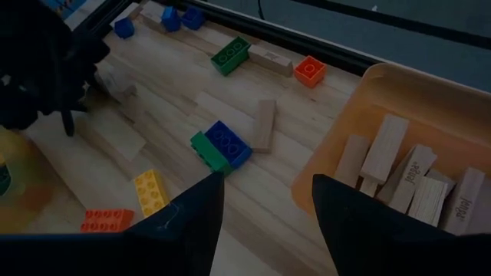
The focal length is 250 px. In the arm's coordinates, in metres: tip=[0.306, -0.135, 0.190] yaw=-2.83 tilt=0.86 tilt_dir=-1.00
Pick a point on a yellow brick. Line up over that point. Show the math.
Yellow brick: pixel (149, 184)
Spot straight below the gripper: (309, 231)
Offset right in the image ~ -0.206 m
Offset up in the image ~ 0.064 m
Image right, in the arm's axes = (cos(yaw), sin(yaw)) = (cos(-2.83), sin(-2.83)) = (-0.952, -0.307)
Image up, in the arm's axes = (-sin(yaw), cos(yaw)) = (0.307, -0.952)
Move = offset right * image right + offset up * image up = -0.206 * (-0.952, -0.307) + 0.064 * (0.307, -0.952) = (0.216, 0.002) m
Goal = tip + move = (0.306, -0.135) + (0.216, 0.002) = (0.522, -0.133) m
Length of the move = sqrt(0.216**2 + 0.002**2) = 0.216 m
Lined up before the move (within 0.02 m)? 0.216 >= 0.02, so no
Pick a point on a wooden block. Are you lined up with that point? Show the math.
Wooden block: pixel (382, 152)
Spot straight below the gripper: (309, 231)
Offset right in the image ~ 0.085 m
Offset up in the image ~ 0.070 m
Image right, in the arm's axes = (cos(yaw), sin(yaw)) = (cos(-2.83), sin(-2.83)) = (-0.952, -0.307)
Image up, in the arm's axes = (-sin(yaw), cos(yaw)) = (0.307, -0.952)
Move = offset right * image right + offset up * image up = 0.085 * (-0.952, -0.307) + 0.070 * (0.307, -0.952) = (-0.059, -0.093) m
Goal = tip + move = (0.306, -0.135) + (-0.059, -0.093) = (0.247, -0.228) m
Length of the move = sqrt((-0.059)**2 + (-0.093)**2) = 0.110 m
Lined up (within 0.02 m)? 0.110 >= 0.02, so no
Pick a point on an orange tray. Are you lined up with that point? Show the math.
Orange tray: pixel (446, 107)
Spot straight below the gripper: (309, 231)
Offset right in the image ~ 0.164 m
Offset up in the image ~ 0.122 m
Image right, in the arm's axes = (cos(yaw), sin(yaw)) = (cos(-2.83), sin(-2.83)) = (-0.952, -0.307)
Image up, in the arm's axes = (-sin(yaw), cos(yaw)) = (0.307, -0.952)
Move = offset right * image right + offset up * image up = 0.164 * (-0.952, -0.307) + 0.122 * (0.307, -0.952) = (-0.119, -0.166) m
Goal = tip + move = (0.306, -0.135) + (-0.119, -0.166) = (0.187, -0.301) m
Length of the move = sqrt((-0.119)**2 + (-0.166)**2) = 0.204 m
Lined up (within 0.02 m)? 0.204 >= 0.02, so no
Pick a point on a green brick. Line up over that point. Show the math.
Green brick: pixel (231, 57)
Spot straight below the gripper: (309, 231)
Offset right in the image ~ -0.094 m
Offset up in the image ~ 0.267 m
Image right, in the arm's axes = (cos(yaw), sin(yaw)) = (cos(-2.83), sin(-2.83)) = (-0.952, -0.307)
Image up, in the arm's axes = (-sin(yaw), cos(yaw)) = (0.307, -0.952)
Move = offset right * image right + offset up * image up = -0.094 * (-0.952, -0.307) + 0.267 * (0.307, -0.952) = (0.171, -0.225) m
Goal = tip + move = (0.306, -0.135) + (0.171, -0.225) = (0.477, -0.360) m
Length of the move = sqrt(0.171**2 + (-0.225)**2) = 0.283 m
Lined up before the move (within 0.02 m)? 0.283 >= 0.02, so no
